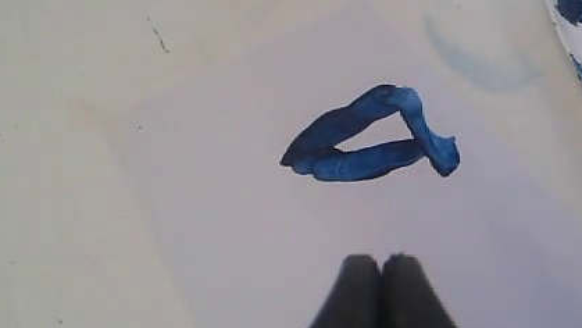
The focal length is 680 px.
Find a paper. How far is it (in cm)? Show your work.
Position in the image: (254, 236)
Endpoints: (195, 318), (523, 166)
Size in the image = sqrt((523 - 195)^2 + (318 - 166)^2) = 362 px
Physical size: about 20.6 cm
Distance from the camera = focal length * physical size / size in the image = 680 * 20.6 / 362 = 38.7 cm
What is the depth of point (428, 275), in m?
0.373
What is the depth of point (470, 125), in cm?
43.4
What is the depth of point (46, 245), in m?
0.396
